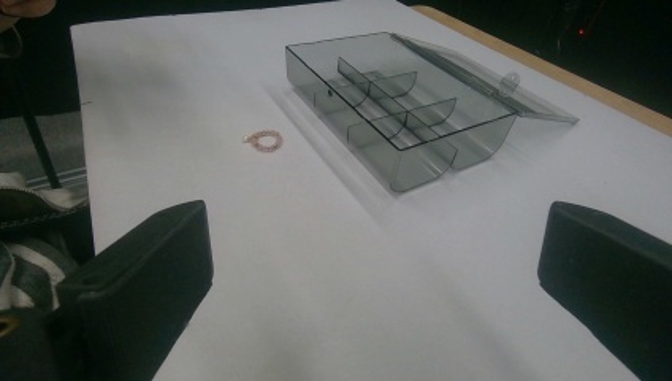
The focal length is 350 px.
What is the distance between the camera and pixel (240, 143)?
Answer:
Approx. 28.9 cm.
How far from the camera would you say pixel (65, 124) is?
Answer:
Approx. 114.7 cm.
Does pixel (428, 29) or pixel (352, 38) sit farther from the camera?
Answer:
Pixel (428, 29).
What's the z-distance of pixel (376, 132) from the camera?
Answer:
Approx. 23.9 cm.
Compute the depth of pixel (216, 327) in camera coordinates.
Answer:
Approx. 17.6 cm.
